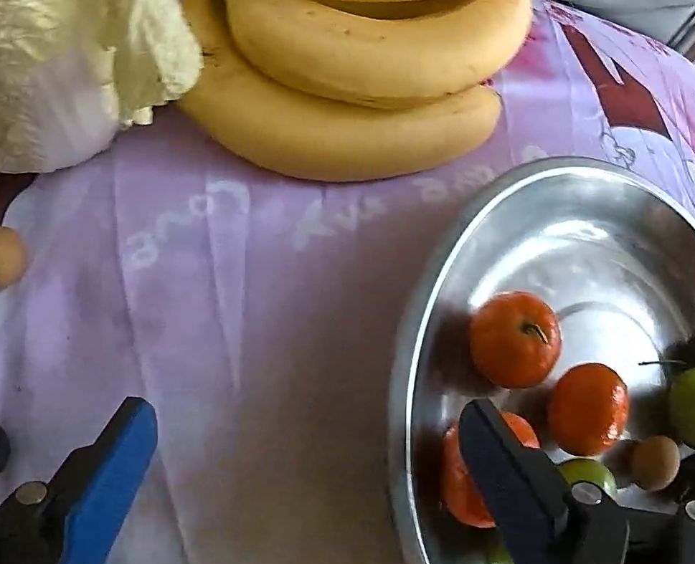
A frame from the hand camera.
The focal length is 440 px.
checking depth order, the point at (428, 246) or the point at (46, 2) nearer the camera? Answer in a sentence.

The nearer one is the point at (46, 2).

checking depth order, the point at (460, 282) or the point at (443, 497) nearer the camera? Answer in a sentence.

The nearer one is the point at (443, 497).

checking depth order, the point at (8, 116) or the point at (283, 145) nearer the camera? Answer in a sentence.

The nearer one is the point at (8, 116).

